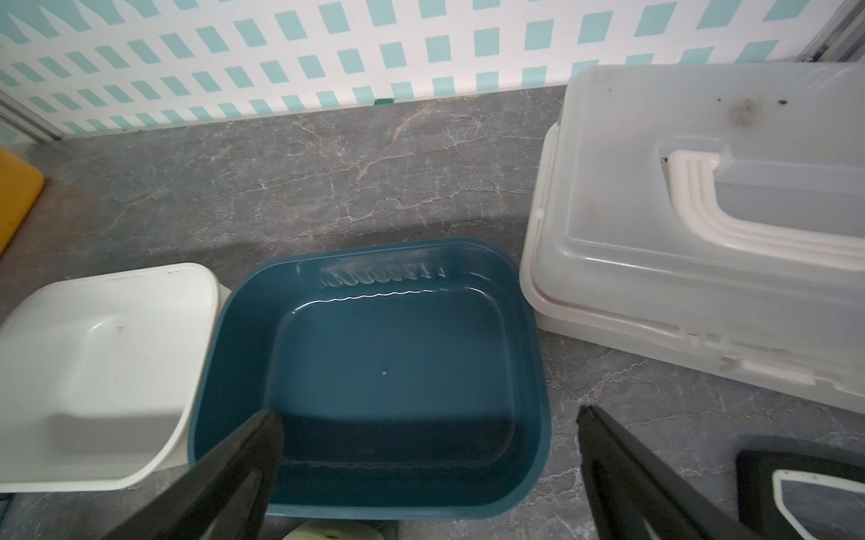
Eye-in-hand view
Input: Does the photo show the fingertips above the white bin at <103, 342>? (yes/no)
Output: No.
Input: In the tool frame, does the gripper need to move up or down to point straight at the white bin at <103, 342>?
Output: down
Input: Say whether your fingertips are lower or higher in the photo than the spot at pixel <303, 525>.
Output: Higher.
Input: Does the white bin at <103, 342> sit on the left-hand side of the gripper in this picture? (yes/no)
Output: Yes.
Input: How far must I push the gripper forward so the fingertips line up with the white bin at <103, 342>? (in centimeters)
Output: 20.2
